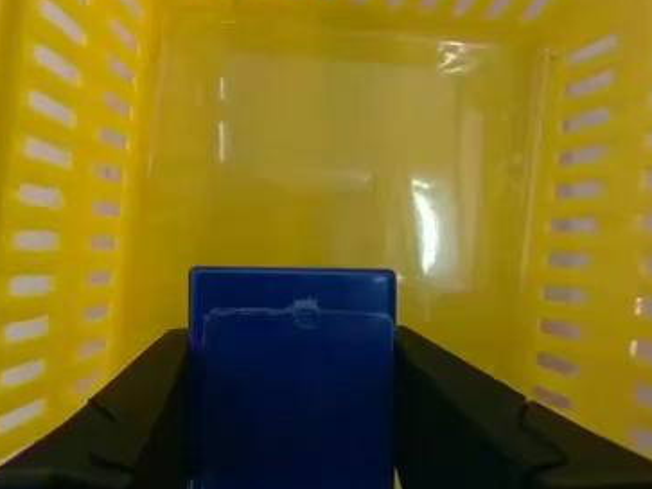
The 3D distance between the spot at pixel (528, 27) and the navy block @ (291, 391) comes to 9.1 cm.
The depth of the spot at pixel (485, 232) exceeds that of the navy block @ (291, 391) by 4.8 cm.
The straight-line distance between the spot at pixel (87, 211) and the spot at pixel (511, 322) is 9.2 cm.
